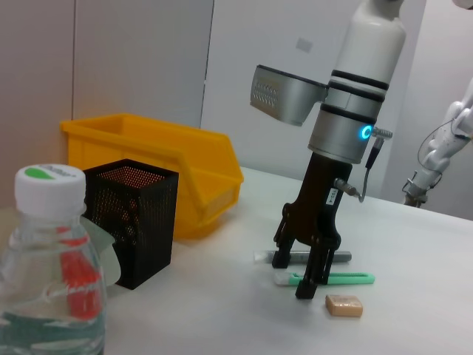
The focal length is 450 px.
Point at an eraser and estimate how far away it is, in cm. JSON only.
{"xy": [341, 306], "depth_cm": 45.3}
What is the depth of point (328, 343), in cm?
41.4
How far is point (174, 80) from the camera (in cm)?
84.5
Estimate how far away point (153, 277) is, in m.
0.48
